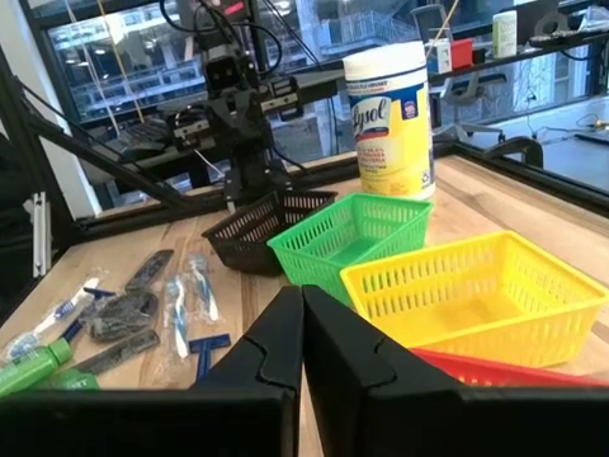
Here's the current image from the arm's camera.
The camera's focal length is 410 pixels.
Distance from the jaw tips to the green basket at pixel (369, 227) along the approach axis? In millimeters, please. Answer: 402mm
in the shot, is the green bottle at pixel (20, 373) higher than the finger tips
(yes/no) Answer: no
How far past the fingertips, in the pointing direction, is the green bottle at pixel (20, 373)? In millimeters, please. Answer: 227mm
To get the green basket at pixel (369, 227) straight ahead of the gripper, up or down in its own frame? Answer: down
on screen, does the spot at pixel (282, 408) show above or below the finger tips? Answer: below
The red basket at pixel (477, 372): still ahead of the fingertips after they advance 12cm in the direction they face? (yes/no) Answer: no
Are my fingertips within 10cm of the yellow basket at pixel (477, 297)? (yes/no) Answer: no
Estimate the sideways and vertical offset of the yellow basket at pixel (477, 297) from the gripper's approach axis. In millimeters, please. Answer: 179mm to the right, 130mm down
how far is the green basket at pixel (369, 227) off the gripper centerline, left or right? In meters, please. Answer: 0.121m to the right
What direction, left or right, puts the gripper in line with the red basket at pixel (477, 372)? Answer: right
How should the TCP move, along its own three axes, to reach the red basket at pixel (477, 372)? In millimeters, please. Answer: 106mm to the right, 97mm down, 88mm forward
